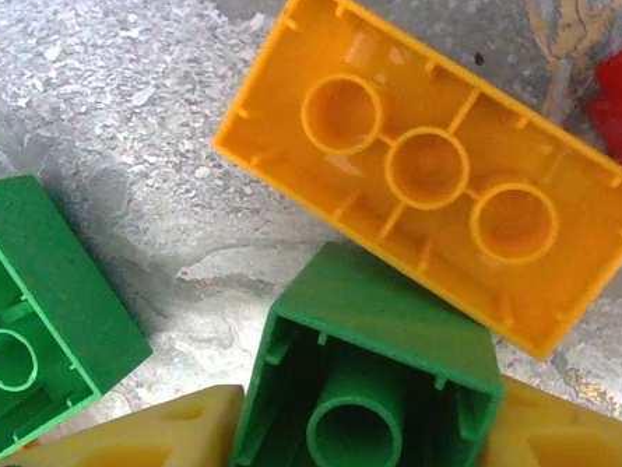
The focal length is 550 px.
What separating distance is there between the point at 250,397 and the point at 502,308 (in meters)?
0.040

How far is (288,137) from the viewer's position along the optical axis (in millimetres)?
89

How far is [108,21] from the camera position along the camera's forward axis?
114mm

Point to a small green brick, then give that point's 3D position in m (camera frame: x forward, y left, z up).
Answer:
(359, 418), at (0.084, -0.007, -0.028)

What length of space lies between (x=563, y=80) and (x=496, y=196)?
0.097 ft

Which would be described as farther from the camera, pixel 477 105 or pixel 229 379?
pixel 229 379

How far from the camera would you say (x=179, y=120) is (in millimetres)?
115

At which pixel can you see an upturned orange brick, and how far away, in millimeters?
(438, 165), 86 millimeters

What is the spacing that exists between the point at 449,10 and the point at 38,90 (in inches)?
3.53

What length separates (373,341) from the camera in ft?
0.222

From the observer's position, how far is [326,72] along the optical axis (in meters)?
0.085

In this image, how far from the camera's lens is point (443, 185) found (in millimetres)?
86

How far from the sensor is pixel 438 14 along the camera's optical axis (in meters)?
0.098

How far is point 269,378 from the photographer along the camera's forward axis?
7.6 centimetres

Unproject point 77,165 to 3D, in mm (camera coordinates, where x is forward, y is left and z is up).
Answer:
(124, 52, 15)

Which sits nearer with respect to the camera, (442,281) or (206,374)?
(442,281)

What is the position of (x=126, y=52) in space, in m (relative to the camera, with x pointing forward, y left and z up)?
(0.115, 0.039, 0.038)

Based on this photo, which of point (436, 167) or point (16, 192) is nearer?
point (436, 167)

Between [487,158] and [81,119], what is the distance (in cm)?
8.7
